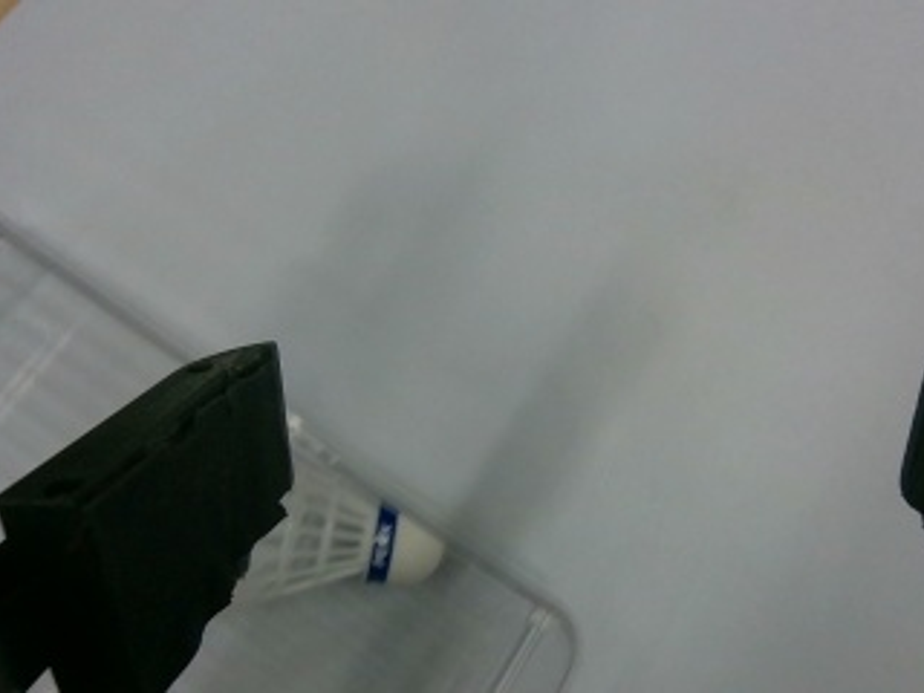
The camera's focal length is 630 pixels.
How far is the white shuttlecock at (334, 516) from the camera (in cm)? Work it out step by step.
Real size ≈ 3.8 cm
Edge pixels: (330, 466), (341, 578)
Size in pixels = √((341 − 330)² + (578 − 466)²) = 113 px
Distance from the camera = focal length × real size ÷ size in pixels = 630 × 3.8 ÷ 113 = 21.2 cm
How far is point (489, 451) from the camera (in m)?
0.225
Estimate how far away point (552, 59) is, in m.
0.265
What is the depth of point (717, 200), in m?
0.252
